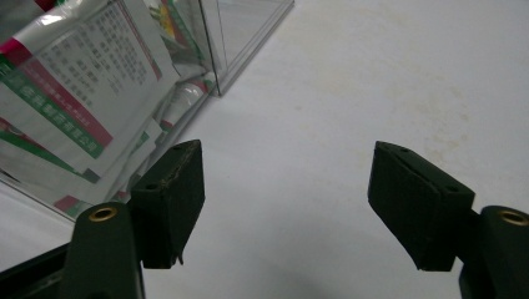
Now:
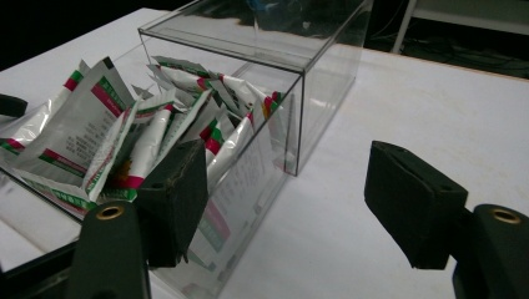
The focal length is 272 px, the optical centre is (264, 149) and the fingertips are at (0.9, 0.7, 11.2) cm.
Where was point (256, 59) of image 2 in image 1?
out of view
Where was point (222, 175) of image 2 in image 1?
[57, 38]
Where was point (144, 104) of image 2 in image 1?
out of view
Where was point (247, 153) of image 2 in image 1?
[106, 27]
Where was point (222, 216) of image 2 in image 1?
[84, 105]
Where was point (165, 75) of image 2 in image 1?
out of view
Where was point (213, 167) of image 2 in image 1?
[43, 28]
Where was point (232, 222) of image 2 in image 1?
[110, 122]
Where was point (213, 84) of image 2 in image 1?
out of view
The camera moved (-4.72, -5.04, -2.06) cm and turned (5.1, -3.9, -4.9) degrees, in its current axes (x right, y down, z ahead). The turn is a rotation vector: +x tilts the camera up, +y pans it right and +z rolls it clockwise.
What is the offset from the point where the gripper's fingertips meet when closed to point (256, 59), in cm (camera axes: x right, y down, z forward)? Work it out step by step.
Match in image 1: out of view, so can't triangulate
Depth ≈ 18.6 cm
Right of the camera = (x − centre x) × depth / focal length = (256 − 264) × 18.6 / 272 = -0.5 cm
Down from the camera = (y − centre y) × depth / focal length = (59 − 149) × 18.6 / 272 = -6.2 cm
From the fingertips = (right, down, depth) − fingertips = (-0.5, -6.2, 18.6) − (0.9, 0.7, 11.2) = (-1.4, -6.9, 7.4) cm
Would the fingertips close on that exact spot? no
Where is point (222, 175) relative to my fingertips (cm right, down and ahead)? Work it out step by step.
Match in image 1: (57, 38)
Lens distortion: small
Without the rotation = (57, 38) rotated by (-5.1, 3.9, 4.9) degrees = (99, 55)
Shift in x = 99 − 222 = -123 px
Pixels from centre = 99 − 264 = -165 px
Depth = (focal length × move right − pixels from centre × move ahead) / shift = (272 × (-4.72) − (-165) × (-2.06)) / (-123) = (-1283.84 − 339.9) / (-123) = -1623.74 / (-123) = 13.2 cm
Right of the camera = (x − centre x) × depth / focal length = (222 − 264) × 13.2 / 272 = -2.0 cm
Down from the camera = (y − centre y) × depth / focal length = (175 − 149) × 13.2 / 272 = 1.3 cm
From the fingertips = (right, down, depth) − fingertips = (-2.0, 1.3, 13.2) − (0.9, 0.7, 11.2) = (-2.9, 0.6, 2.0) cm
Would the fingertips close on that exact spot? no
